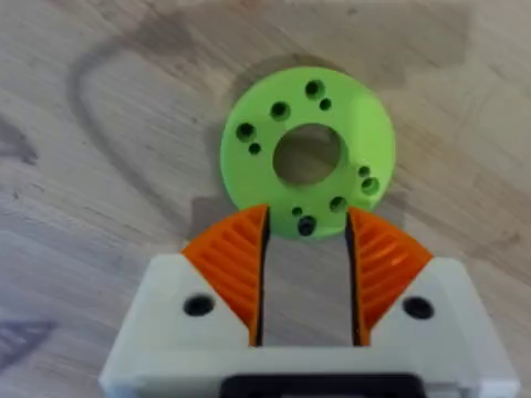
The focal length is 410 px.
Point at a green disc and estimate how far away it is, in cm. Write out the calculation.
Pixel: (303, 95)
Edge pixels: (221, 152), (394, 152)
Size in pixels = 394 - 221 = 173 px
Physical size ~ 8.6 cm
Depth = focal length * physical size / size in pixels = 410 * 8.6 / 173 = 20.4 cm
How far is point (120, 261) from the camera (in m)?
0.225
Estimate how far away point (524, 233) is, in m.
0.257
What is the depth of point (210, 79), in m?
0.199
